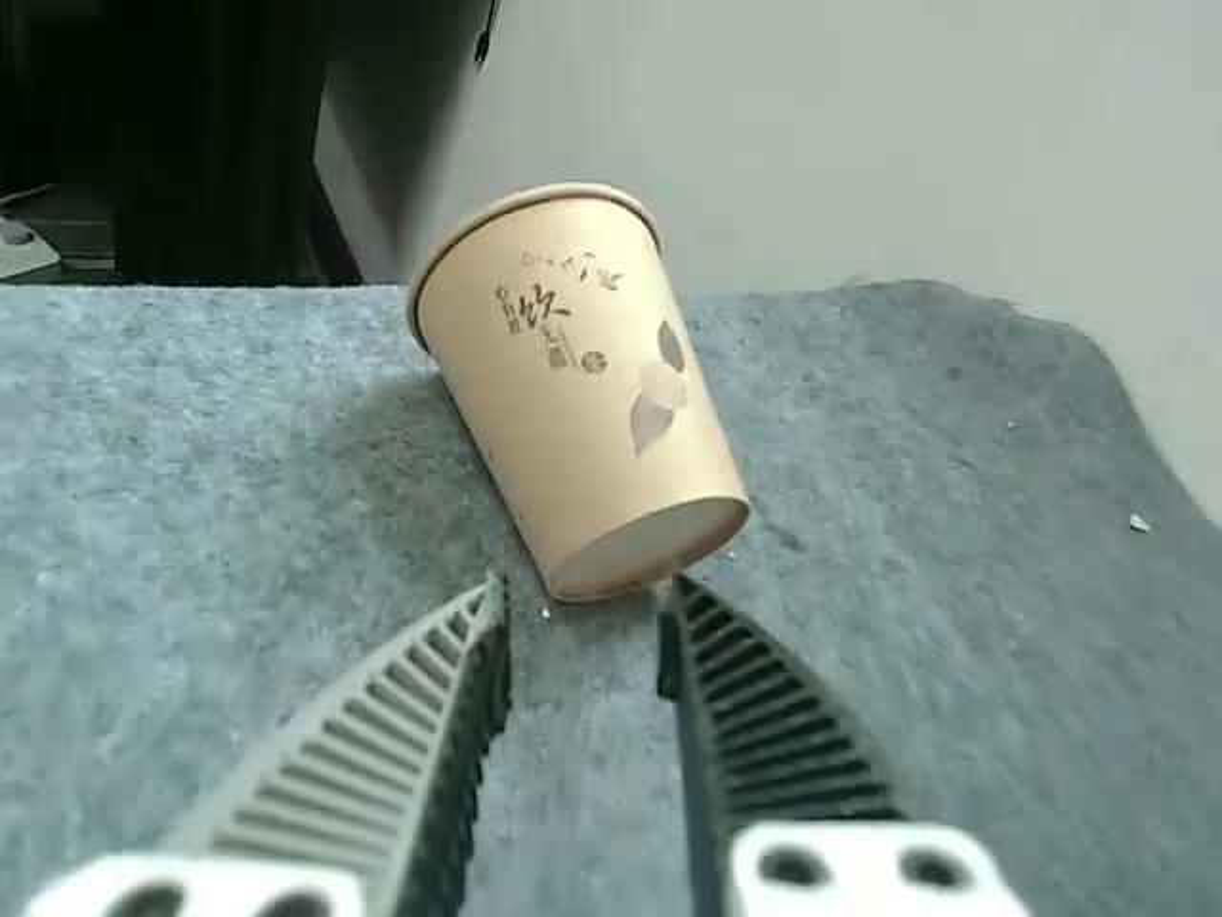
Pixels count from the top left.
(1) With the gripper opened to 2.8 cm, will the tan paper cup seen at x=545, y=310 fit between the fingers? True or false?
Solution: false
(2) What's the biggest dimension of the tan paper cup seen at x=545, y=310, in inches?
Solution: approx. 3.7 in
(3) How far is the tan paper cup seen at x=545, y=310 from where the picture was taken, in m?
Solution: approx. 0.191 m
